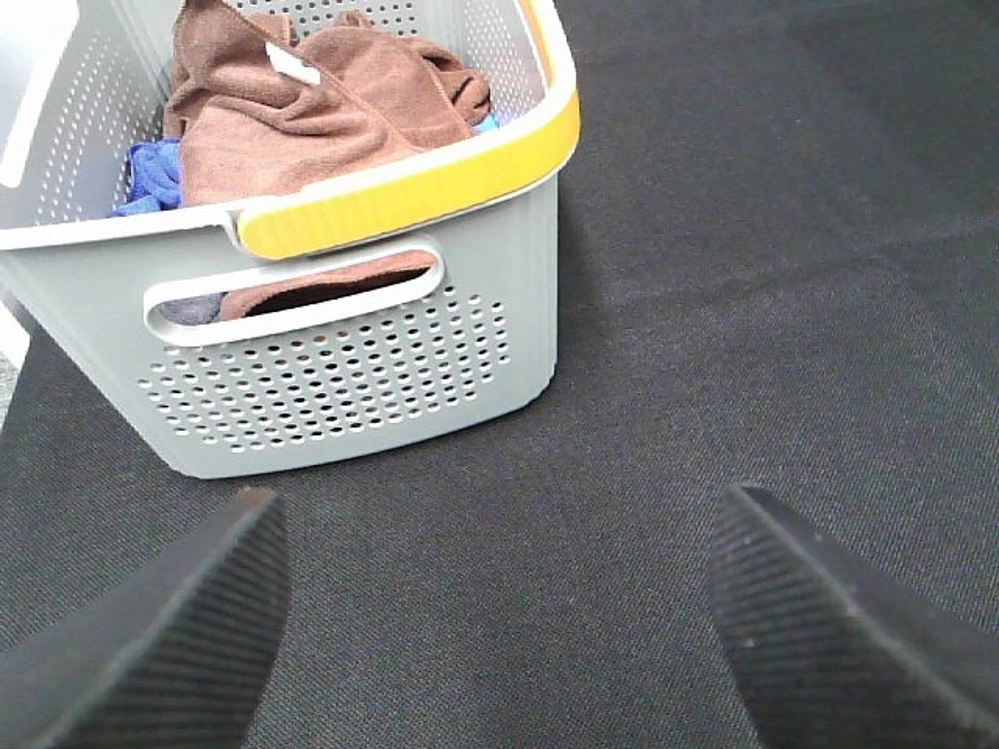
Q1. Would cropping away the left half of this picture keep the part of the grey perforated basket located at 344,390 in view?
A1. No.

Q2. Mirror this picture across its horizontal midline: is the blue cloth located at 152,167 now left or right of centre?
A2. Left.

